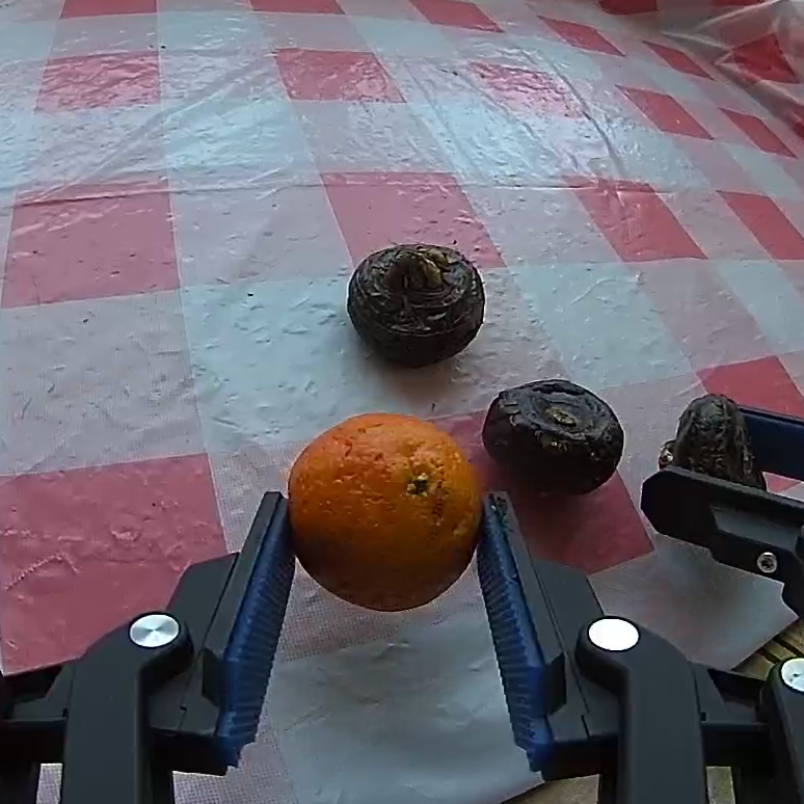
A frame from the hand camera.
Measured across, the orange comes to 1.3 inches.
